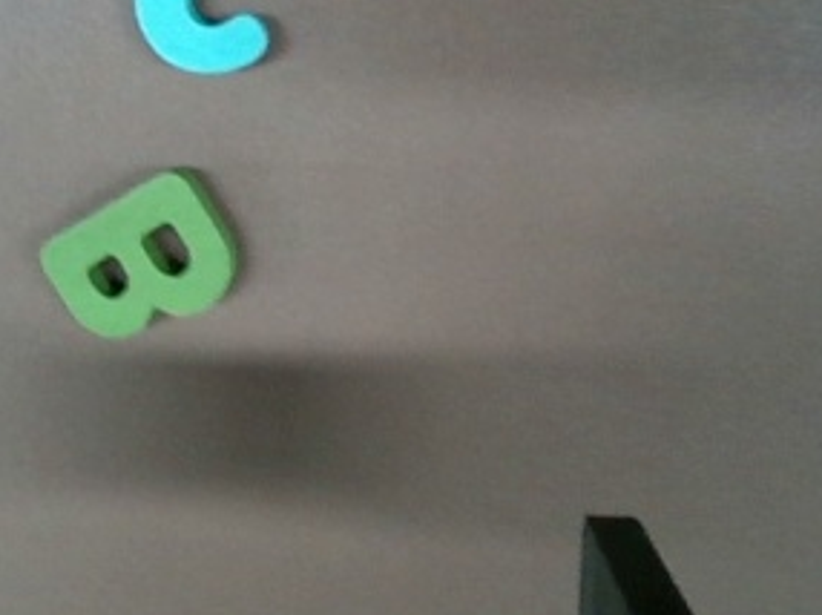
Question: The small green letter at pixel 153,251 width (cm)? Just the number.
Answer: 3.3

